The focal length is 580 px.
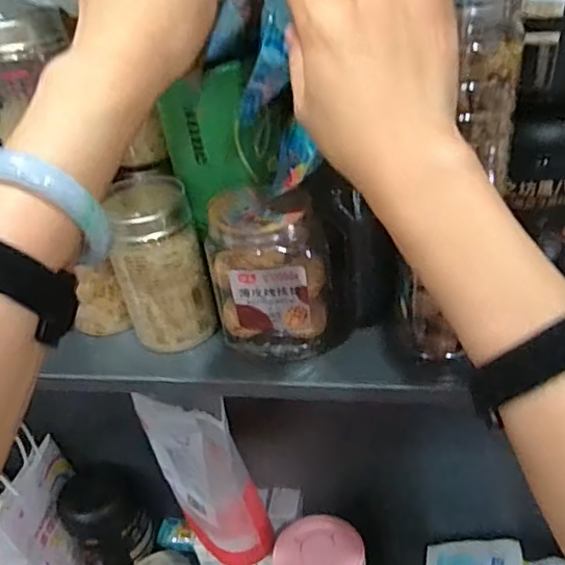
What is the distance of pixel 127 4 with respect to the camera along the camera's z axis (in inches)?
12.11

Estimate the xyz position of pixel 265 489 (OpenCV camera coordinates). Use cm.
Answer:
(-2.3, 28.1, 76.4)

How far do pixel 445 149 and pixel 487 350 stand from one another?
9.2 centimetres

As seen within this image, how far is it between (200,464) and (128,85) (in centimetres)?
40.3

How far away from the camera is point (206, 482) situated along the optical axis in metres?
0.596

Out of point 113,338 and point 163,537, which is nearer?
point 113,338

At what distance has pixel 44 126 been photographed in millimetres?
283

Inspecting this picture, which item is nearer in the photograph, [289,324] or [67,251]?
[67,251]

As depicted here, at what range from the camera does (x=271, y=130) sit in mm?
440

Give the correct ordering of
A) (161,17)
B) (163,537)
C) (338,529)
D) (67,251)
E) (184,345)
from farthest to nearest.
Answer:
(163,537)
(338,529)
(184,345)
(161,17)
(67,251)

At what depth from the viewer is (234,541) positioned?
64.3 cm

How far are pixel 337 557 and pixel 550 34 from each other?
52.6 cm

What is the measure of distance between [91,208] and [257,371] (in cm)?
22.6

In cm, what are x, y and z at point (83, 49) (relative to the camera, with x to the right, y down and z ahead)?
(-9.5, -11.0, 30.2)

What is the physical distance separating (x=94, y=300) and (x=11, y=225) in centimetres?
23.3

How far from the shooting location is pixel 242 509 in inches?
23.60

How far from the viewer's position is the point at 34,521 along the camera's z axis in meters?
0.722

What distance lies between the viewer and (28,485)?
28.45 inches

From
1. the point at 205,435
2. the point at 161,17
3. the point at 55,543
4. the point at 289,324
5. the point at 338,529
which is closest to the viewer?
the point at 161,17

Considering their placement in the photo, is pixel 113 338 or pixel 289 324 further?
pixel 113 338

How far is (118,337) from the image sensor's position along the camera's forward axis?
49.8cm

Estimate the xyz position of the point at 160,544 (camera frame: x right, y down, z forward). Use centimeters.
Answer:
(-17.8, 38.2, 81.6)

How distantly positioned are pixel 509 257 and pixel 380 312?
8.11 inches
